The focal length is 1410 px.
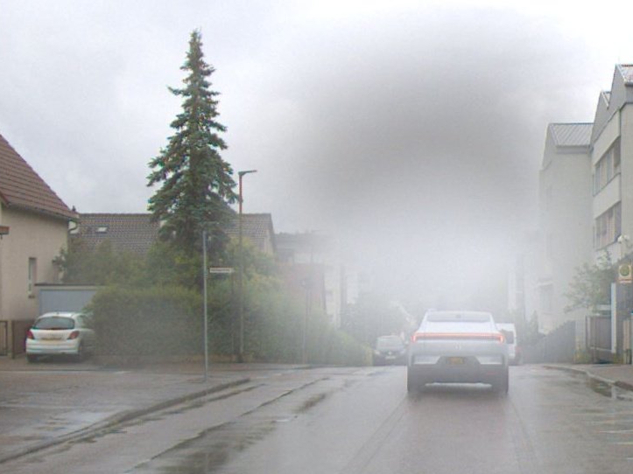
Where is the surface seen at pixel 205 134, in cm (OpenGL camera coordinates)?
(-390, 349, -5192)

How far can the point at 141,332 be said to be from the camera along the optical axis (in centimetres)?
4639

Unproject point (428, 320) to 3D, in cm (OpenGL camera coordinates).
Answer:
(214, -153, -2712)

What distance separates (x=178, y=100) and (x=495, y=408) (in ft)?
90.7

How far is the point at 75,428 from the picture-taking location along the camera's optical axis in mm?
19202

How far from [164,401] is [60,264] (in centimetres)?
3429

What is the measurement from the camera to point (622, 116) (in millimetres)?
75085

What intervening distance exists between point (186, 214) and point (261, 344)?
5043 mm

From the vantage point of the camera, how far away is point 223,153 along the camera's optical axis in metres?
51.6

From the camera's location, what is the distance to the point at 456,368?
25901 millimetres

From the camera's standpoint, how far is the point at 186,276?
160 feet

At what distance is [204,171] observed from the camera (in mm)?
50675

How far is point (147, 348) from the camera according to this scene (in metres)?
46.5

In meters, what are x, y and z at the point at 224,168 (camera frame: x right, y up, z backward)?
(-3.21, 2.33, -51.73)

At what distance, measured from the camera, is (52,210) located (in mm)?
56593

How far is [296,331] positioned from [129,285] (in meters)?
12.4

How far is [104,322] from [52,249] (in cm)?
1159
